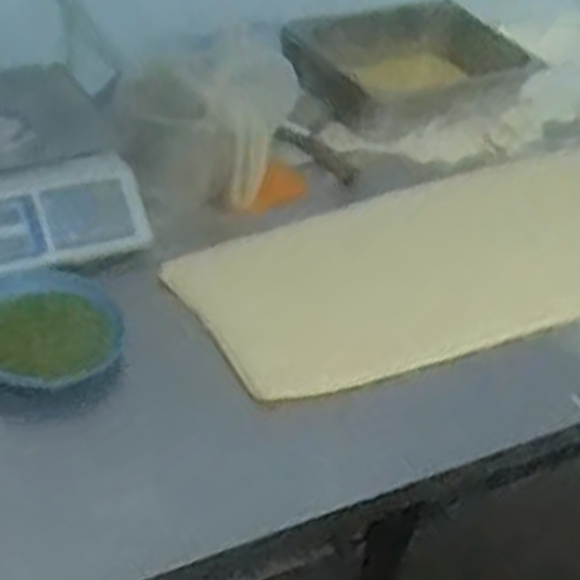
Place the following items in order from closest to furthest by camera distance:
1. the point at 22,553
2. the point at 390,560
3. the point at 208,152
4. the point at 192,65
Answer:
1. the point at 22,553
2. the point at 390,560
3. the point at 208,152
4. the point at 192,65

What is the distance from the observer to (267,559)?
1.145m

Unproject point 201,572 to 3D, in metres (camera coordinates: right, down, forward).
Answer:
(-0.085, 0.273, 1.089)

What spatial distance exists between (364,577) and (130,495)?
304mm

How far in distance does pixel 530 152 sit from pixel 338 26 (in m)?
0.345

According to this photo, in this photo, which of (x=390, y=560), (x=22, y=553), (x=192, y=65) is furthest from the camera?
(x=192, y=65)

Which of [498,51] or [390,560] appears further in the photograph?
[498,51]

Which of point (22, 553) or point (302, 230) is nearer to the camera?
point (22, 553)

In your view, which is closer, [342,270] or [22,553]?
[22,553]

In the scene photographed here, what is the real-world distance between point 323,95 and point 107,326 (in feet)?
1.955

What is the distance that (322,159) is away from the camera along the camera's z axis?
1.594m

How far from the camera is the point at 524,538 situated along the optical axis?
1.552 meters

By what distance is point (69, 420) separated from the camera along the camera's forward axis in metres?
1.194

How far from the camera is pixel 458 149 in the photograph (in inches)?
66.88

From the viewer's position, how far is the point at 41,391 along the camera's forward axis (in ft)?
3.960

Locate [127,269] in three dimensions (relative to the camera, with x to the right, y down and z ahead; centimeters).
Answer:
(-19.8, -2.6, 138.5)

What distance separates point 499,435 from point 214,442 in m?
0.304

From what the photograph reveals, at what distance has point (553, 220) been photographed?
5.226 feet

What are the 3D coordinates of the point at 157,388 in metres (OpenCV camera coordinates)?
(-0.143, 0.107, 1.230)

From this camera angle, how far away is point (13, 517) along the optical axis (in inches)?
44.50

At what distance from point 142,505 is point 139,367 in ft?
0.566

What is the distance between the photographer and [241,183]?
4.760 ft

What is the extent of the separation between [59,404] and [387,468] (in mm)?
352
